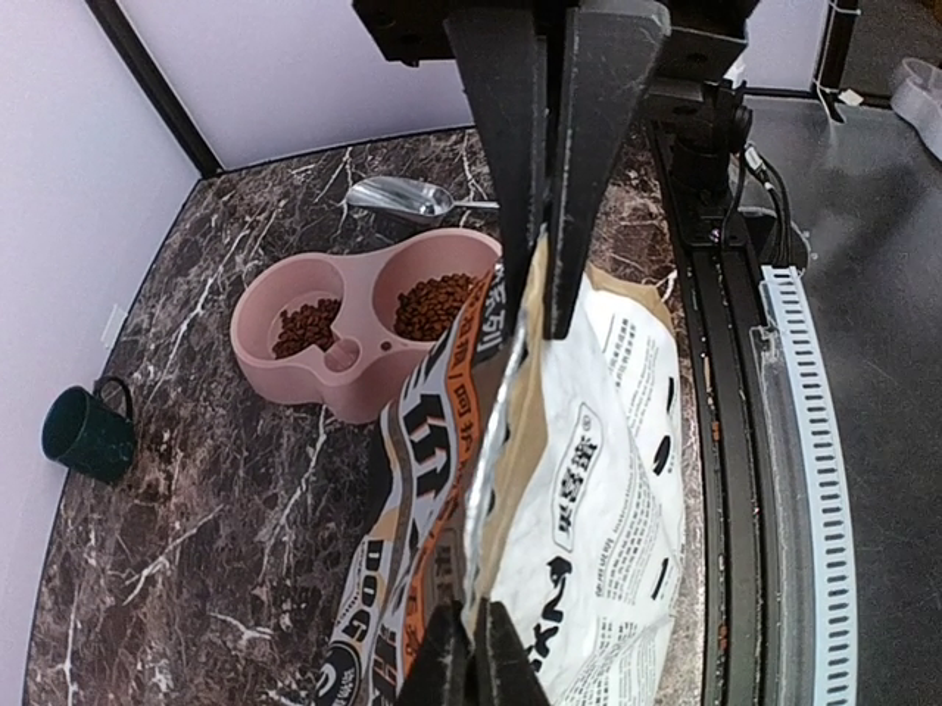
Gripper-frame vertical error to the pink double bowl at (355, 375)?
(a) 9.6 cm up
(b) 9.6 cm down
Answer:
(b) 9.6 cm down
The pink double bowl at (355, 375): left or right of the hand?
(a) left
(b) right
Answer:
(a) left
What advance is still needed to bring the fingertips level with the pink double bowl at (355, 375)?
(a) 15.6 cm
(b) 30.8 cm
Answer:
(b) 30.8 cm
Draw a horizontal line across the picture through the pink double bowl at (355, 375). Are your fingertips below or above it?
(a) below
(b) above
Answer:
(a) below
